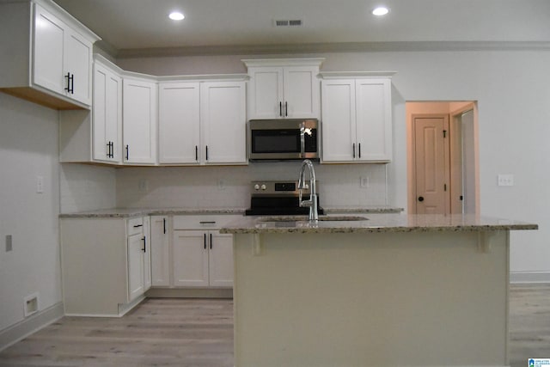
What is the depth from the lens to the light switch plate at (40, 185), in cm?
284.2
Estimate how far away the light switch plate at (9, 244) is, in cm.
253.3
